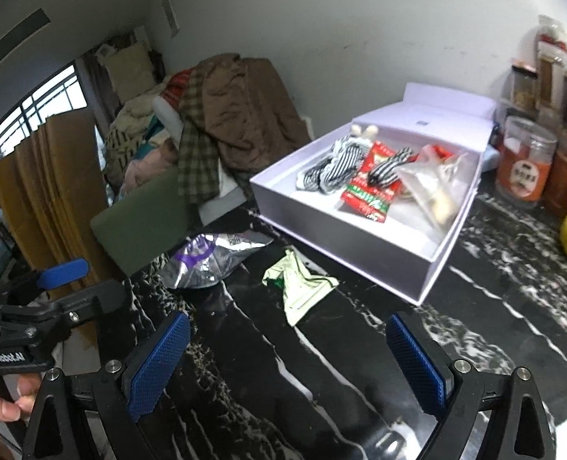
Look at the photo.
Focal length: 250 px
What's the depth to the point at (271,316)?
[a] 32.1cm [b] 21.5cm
b
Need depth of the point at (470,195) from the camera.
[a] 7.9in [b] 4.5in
a
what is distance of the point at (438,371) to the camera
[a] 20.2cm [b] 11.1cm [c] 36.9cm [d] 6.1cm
d
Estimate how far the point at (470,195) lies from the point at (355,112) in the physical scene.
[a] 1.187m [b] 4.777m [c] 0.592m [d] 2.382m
c
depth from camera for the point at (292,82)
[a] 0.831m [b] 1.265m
a
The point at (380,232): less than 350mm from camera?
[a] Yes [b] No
a
